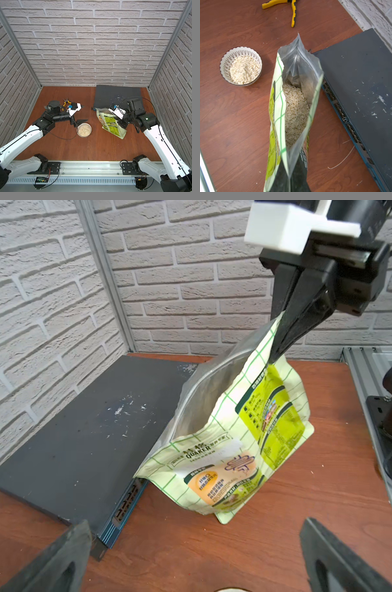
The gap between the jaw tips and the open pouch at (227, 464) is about 137 mm.
